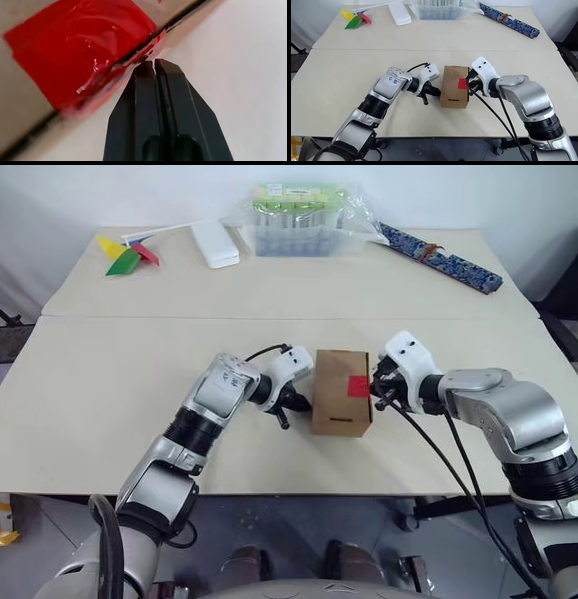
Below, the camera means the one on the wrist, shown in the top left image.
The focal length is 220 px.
**Could you estimate how far the tape at [81, 39] is from the camera?
Options: 14 centimetres | 3 centimetres | 7 centimetres**
7 centimetres

**How wide does the tape at [81, 39] measure?
Options: 7 centimetres | 4 centimetres**
4 centimetres

